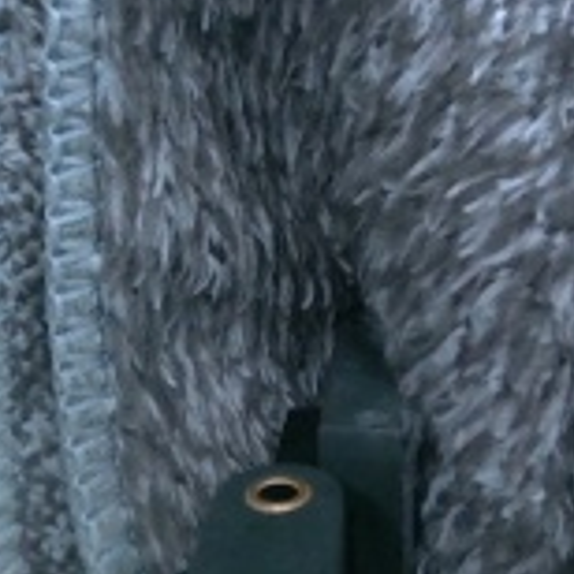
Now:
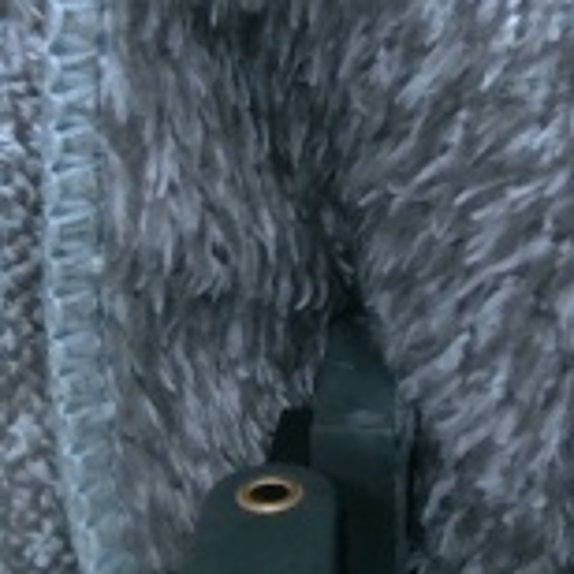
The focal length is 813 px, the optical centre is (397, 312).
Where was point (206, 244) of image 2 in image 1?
moved
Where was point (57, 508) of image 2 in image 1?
moved
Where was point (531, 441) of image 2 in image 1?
moved
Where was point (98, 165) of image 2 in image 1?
moved
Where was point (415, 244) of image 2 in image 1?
moved
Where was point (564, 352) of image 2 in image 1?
moved
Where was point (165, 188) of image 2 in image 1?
moved
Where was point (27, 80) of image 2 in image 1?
moved
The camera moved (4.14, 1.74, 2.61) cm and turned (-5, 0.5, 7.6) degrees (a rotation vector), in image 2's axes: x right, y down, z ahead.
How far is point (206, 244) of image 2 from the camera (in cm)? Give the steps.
Same point in image 1: it moved, so can't triangulate
Estimated depth ≈ 7.8 cm
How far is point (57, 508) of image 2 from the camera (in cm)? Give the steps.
Same point in image 1: it moved, so can't triangulate
Estimated depth ≈ 7.5 cm
